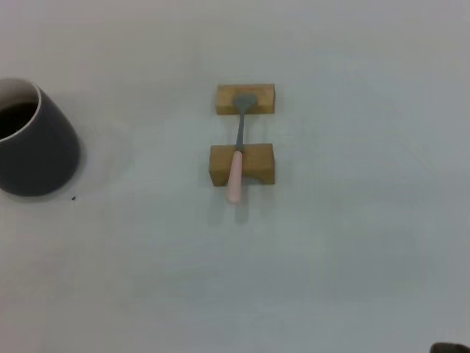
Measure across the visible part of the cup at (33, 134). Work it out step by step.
Physical span ≈ 10.7 cm
Edges: (33, 83), (33, 196)
Span in pixels = 196 − 83 = 113 px
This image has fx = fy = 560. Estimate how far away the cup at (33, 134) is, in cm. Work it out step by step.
Distance from the camera = focal length × physical span ÷ span in pixels = 560 × 10.7 ÷ 113 = 53.0 cm
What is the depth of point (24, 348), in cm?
48.6
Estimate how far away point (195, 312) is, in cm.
48.9
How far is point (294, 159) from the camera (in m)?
0.553
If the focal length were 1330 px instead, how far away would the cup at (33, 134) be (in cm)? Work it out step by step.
Distance from the camera = focal length × physical span ÷ span in pixels = 1330 × 10.7 ÷ 113 = 125.9 cm
